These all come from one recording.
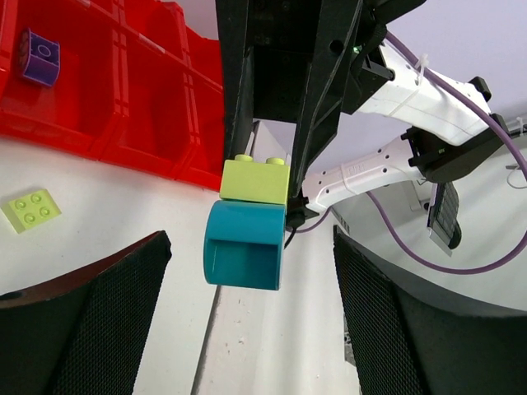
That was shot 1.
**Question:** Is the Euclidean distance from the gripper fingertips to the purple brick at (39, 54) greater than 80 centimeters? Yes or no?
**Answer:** No.

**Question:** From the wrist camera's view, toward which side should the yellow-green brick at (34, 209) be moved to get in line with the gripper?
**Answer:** Right.

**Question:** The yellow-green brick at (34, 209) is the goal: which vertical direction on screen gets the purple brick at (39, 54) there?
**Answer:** Down.

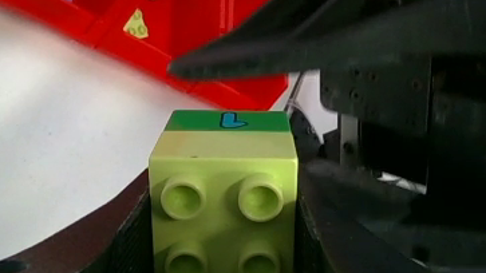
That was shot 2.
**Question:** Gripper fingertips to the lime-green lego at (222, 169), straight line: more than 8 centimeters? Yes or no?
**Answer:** No.

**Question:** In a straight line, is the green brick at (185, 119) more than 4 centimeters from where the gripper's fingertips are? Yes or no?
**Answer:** No.

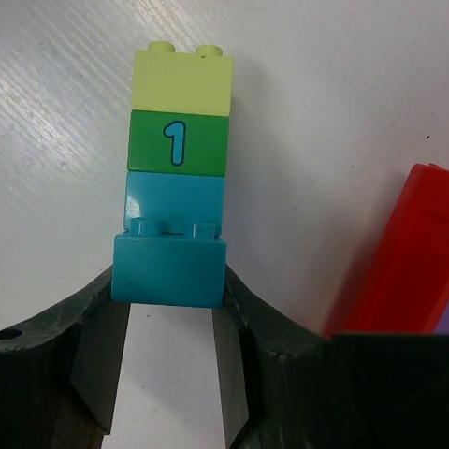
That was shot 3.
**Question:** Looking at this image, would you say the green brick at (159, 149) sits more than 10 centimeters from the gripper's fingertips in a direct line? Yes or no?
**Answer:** No.

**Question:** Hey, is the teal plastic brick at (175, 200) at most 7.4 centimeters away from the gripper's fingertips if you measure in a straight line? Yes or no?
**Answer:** Yes.

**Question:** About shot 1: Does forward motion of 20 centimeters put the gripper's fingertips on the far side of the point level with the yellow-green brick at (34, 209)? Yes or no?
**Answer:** Yes.

